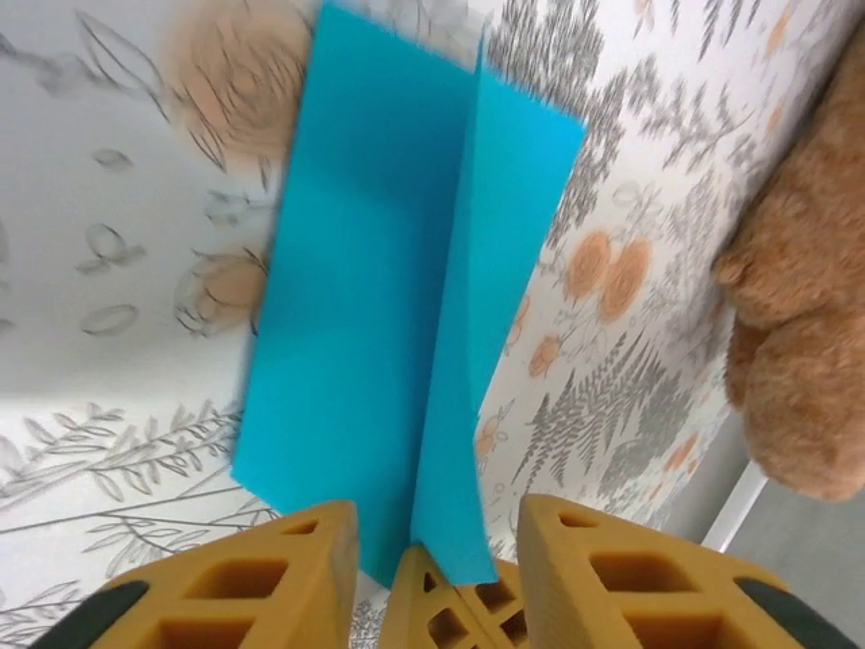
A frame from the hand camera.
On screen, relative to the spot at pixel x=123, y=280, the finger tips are lower.
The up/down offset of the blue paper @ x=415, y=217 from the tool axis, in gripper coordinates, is 4.5 cm up.
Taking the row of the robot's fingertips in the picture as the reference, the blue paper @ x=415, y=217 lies above it.
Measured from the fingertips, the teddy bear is 27.9 cm away.
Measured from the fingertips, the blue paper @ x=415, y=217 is 5.9 cm away.
